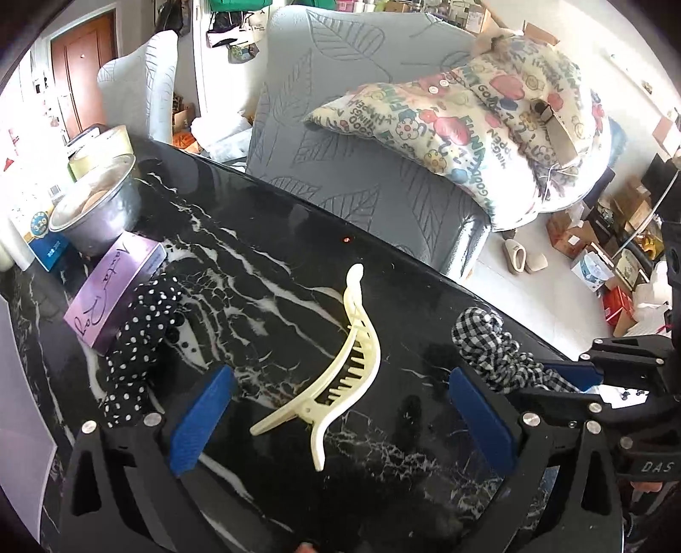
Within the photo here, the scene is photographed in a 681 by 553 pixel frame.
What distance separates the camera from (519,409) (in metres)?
0.095

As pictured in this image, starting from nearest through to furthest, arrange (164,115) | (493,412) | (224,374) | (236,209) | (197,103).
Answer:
(493,412), (224,374), (236,209), (164,115), (197,103)

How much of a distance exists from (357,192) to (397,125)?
0.447ft

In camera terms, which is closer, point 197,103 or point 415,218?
point 415,218

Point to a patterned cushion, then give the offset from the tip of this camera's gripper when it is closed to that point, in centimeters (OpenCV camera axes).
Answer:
(490, 128), offset (14.4, -18.7, 5.3)

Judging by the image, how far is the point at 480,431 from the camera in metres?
0.077

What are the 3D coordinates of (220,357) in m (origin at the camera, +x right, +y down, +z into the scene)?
(-0.066, 0.039, 0.131)

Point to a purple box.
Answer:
[111, 294]

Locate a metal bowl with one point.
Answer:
(98, 209)

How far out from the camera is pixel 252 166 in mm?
399

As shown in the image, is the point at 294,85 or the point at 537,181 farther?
the point at 294,85

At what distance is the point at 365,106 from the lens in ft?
0.708

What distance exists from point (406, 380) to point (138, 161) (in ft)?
1.324

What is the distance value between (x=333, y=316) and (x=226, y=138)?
182.4 cm

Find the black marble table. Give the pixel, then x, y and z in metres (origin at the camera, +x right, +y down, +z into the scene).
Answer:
(264, 264), at (-0.050, -0.016, 0.170)

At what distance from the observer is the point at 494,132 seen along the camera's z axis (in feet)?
0.602

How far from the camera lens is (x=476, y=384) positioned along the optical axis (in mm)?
90

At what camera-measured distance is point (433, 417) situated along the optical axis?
12.4 centimetres

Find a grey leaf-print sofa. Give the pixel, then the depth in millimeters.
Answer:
(361, 144), 310 millimeters

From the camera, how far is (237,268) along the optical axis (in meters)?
0.166

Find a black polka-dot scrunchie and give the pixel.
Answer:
(136, 340)

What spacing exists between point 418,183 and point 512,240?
1336mm

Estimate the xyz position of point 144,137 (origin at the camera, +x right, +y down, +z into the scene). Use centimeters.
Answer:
(-33.6, -26.1, 30.0)
